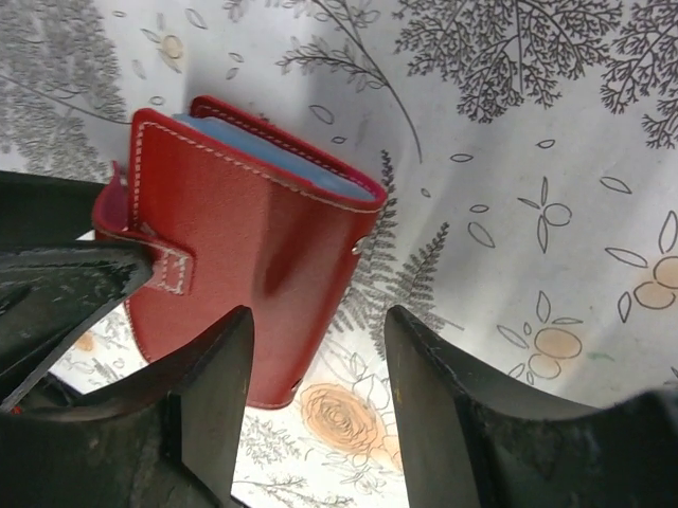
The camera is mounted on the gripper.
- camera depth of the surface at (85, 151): 19 cm
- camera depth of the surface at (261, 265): 15 cm
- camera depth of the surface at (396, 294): 16 cm
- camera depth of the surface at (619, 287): 13 cm
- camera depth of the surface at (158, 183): 14 cm
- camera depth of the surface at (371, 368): 18 cm
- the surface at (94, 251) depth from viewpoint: 14 cm
